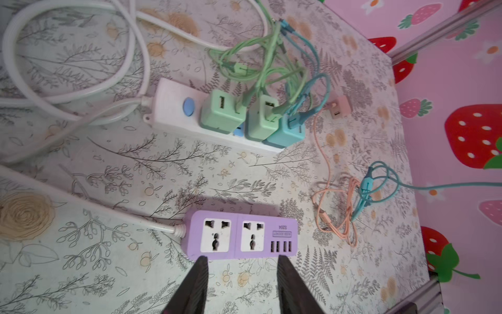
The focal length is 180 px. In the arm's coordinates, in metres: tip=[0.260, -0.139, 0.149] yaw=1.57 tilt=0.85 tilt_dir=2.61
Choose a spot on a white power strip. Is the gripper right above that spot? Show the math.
White power strip: pixel (168, 118)
Spot straight below the gripper: (194, 235)
Offset right in the picture ≈ -0.036 m
Offset up in the picture ≈ 0.117 m
Picture right, in the arm's axes = (cos(yaw), sin(yaw)) = (cos(1.57), sin(1.57)) = (0.001, 1.000)
Picture up, in the arm's axes = (-sin(yaw), cos(yaw)) = (-1.000, 0.001)
Move = offset right × picture right + offset up × picture up = -0.036 × (0.001, 1.000) + 0.117 × (-1.000, 0.001) = (-0.117, -0.036) m
Target = tip + move = (0.260, -0.139) + (-0.117, -0.036) = (0.143, -0.175) m
Length of the move = √((-0.117)² + (-0.036)²) = 0.122 m
Lined up (within 0.02 m)? 0.122 ≥ 0.02, so no
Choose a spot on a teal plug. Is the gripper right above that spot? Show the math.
Teal plug: pixel (285, 136)
Spot straight below the gripper: (194, 235)
Offset right in the picture ≈ 0.098 m
Offset up in the picture ≈ 0.109 m
Picture right, in the arm's axes = (cos(yaw), sin(yaw)) = (cos(1.57), sin(1.57)) = (0.001, 1.000)
Picture up, in the arm's axes = (-sin(yaw), cos(yaw)) = (-1.000, 0.001)
Move = offset right × picture right + offset up × picture up = 0.098 × (0.001, 1.000) + 0.109 × (-1.000, 0.001) = (-0.109, 0.098) m
Target = tip + move = (0.260, -0.139) + (-0.109, 0.098) = (0.151, -0.041) m
Length of the move = √((-0.109)² + 0.098²) = 0.147 m
Lined up (within 0.02 m)? 0.147 ≥ 0.02, so no
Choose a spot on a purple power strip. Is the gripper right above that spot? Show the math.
Purple power strip: pixel (278, 233)
Spot straight below the gripper: (194, 235)
Offset right in the picture ≈ 0.115 m
Offset up in the picture ≈ -0.006 m
Picture right, in the arm's axes = (cos(yaw), sin(yaw)) = (cos(1.57), sin(1.57)) = (0.001, 1.000)
Picture up, in the arm's axes = (-sin(yaw), cos(yaw)) = (-1.000, 0.001)
Move = offset right × picture right + offset up × picture up = 0.115 × (0.001, 1.000) + (-0.006) × (-1.000, 0.001) = (0.006, 0.115) m
Target = tip + move = (0.260, -0.139) + (0.006, 0.115) = (0.266, -0.024) m
Length of the move = √(0.006² + 0.115²) = 0.115 m
Lined up (within 0.02 m)? 0.115 ≥ 0.02, so no
